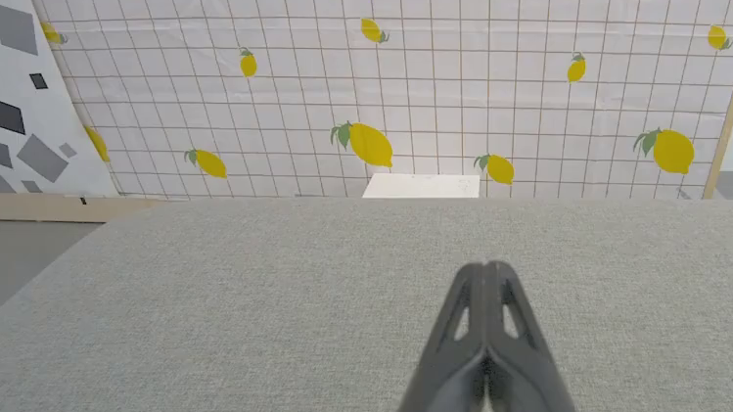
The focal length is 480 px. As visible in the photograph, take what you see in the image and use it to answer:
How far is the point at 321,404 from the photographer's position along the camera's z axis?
255 millimetres

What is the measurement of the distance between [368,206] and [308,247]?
7.8 centimetres

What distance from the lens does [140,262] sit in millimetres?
418

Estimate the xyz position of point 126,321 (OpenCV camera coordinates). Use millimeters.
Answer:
(-158, 78, 349)

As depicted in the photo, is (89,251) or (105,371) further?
(89,251)

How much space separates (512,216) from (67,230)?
45.82 inches

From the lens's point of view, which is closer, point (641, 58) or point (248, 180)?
point (641, 58)

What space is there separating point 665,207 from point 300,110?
0.72 m

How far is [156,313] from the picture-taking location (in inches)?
13.81

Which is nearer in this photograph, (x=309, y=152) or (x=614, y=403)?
(x=614, y=403)

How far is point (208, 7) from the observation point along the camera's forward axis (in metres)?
0.91

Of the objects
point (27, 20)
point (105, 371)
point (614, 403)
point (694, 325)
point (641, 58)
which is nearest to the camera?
point (614, 403)

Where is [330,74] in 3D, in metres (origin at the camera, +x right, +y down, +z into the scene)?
(-0.062, -0.238, 0.919)

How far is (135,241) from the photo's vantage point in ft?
1.50

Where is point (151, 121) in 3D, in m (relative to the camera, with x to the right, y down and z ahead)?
(-0.418, -0.164, 1.058)

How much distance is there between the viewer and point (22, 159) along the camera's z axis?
3.881 feet

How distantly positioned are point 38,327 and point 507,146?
757mm

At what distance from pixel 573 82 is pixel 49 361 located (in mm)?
810

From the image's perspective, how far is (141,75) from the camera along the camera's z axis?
1008 mm

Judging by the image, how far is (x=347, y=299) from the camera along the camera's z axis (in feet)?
1.07

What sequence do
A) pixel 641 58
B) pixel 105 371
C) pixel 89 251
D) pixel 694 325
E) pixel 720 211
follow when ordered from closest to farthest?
pixel 694 325 → pixel 105 371 → pixel 720 211 → pixel 89 251 → pixel 641 58

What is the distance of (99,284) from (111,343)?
0.09m

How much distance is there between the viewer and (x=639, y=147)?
838mm
